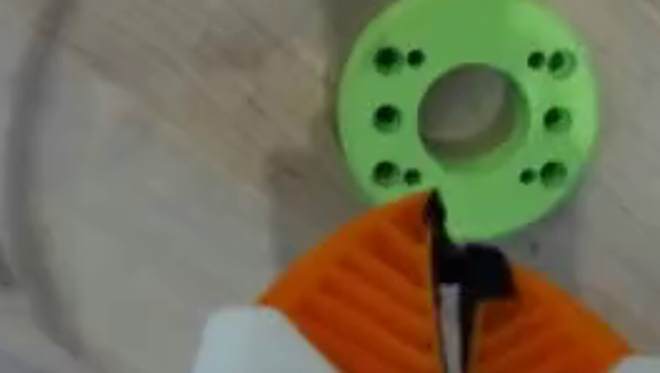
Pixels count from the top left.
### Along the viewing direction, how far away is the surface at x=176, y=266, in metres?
0.328 m

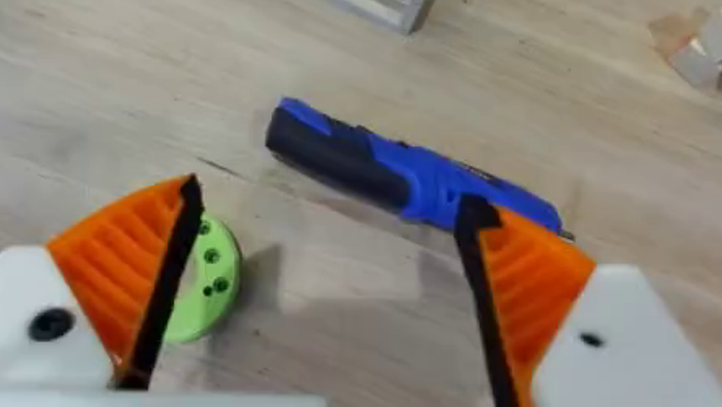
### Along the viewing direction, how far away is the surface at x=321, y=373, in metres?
0.386 m

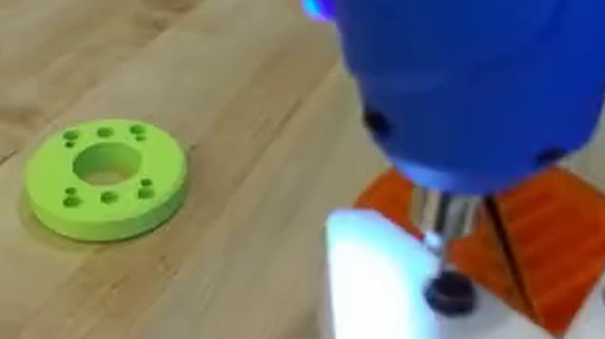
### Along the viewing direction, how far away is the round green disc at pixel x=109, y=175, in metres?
0.405 m

